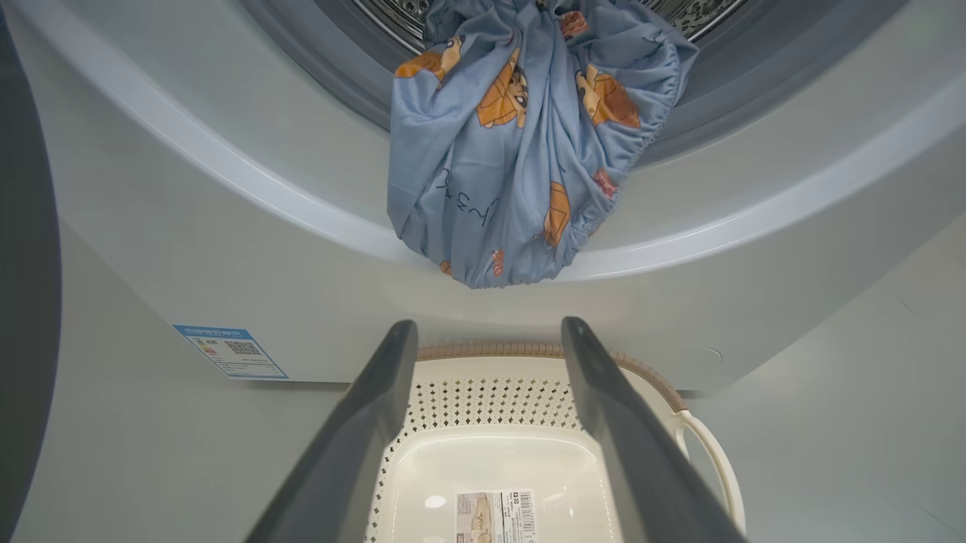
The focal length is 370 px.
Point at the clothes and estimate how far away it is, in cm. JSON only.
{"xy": [521, 151], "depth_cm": 19.1}
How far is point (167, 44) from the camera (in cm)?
17.3
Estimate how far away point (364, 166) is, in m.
0.232
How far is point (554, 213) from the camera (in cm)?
20.3
